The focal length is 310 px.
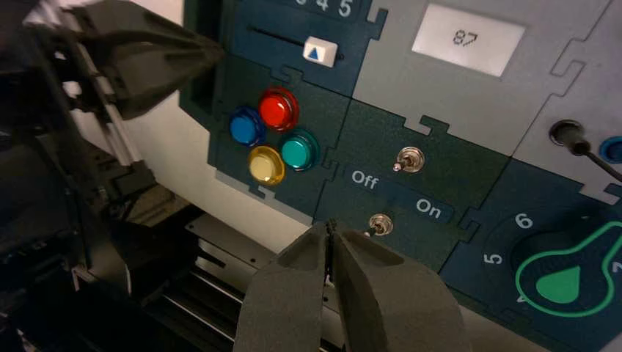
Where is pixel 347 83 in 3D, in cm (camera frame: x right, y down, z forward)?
(2.5, -5.9, 20.5)

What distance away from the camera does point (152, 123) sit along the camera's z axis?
42.2cm

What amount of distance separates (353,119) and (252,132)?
0.259ft

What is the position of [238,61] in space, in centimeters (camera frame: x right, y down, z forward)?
(-5.3, -8.5, 23.4)

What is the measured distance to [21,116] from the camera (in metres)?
0.160

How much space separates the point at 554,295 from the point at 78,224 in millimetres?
477

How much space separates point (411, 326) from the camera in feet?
0.228

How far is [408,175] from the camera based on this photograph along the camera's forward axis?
0.681 feet

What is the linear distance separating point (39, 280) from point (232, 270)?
0.819ft

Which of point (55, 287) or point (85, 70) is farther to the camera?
point (55, 287)

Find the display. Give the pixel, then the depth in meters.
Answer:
(467, 38), 0.168 meters

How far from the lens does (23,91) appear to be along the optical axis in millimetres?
148

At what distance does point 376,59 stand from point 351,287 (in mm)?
144

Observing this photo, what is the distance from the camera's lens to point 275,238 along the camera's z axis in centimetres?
39.6

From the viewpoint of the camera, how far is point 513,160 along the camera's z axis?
17.8cm

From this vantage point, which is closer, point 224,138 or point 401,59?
point 401,59

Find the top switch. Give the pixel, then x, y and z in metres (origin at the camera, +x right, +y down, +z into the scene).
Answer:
(409, 160), at (0.065, -0.009, 0.203)

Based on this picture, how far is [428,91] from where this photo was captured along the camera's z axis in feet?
0.608

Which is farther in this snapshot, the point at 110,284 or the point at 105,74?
the point at 110,284
